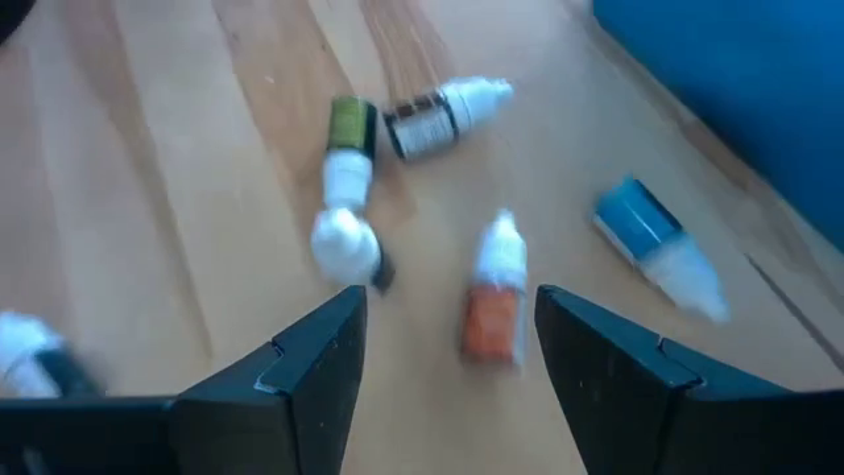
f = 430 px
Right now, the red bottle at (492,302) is 24 mm from the gripper tips.
